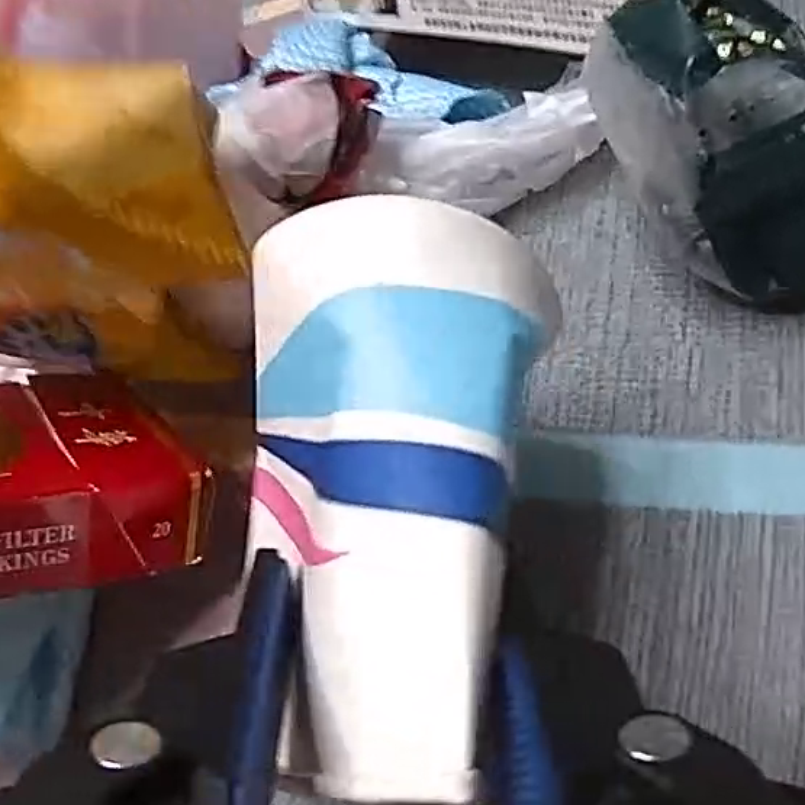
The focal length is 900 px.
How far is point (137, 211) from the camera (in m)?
0.16
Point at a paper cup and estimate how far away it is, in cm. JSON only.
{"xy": [402, 318], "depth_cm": 12.2}
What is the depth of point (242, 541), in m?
0.20
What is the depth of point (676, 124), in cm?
15.5
